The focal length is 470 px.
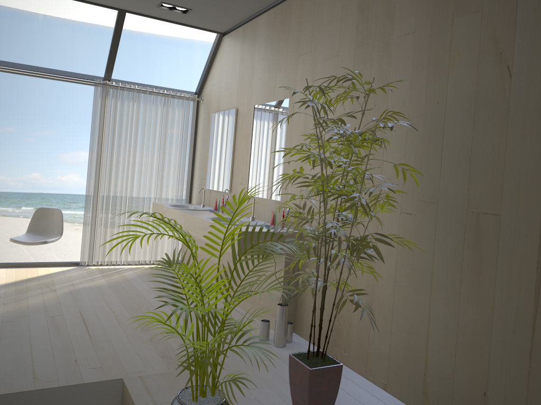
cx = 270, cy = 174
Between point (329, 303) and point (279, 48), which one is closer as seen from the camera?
point (329, 303)

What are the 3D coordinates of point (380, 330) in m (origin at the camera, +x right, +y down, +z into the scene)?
(0.65, 0.92, 2.76)

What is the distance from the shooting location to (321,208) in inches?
133

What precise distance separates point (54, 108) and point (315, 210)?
43.1ft

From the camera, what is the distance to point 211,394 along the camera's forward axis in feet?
6.71

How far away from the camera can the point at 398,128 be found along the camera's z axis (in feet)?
9.05

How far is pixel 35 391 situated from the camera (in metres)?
2.38

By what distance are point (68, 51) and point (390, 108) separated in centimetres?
1401

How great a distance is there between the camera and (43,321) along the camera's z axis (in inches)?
133

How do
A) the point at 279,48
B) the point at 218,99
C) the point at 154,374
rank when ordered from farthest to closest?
the point at 218,99 > the point at 279,48 > the point at 154,374

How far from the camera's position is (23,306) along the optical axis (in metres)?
3.70

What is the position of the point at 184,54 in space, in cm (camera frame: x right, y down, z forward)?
(-287, -399, 1554)

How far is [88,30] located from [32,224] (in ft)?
38.0

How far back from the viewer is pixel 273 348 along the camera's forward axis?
321cm

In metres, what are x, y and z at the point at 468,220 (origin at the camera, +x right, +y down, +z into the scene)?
(0.97, 0.23, 2.28)

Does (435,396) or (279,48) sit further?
(279,48)

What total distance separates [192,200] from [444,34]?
3.99 metres

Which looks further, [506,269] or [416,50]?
[416,50]

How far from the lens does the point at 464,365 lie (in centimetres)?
225

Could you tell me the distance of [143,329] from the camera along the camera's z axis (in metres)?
3.39

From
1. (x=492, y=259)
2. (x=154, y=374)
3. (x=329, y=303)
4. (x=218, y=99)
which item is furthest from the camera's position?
(x=218, y=99)

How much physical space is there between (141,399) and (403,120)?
2070 millimetres

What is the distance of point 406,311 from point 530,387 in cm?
73
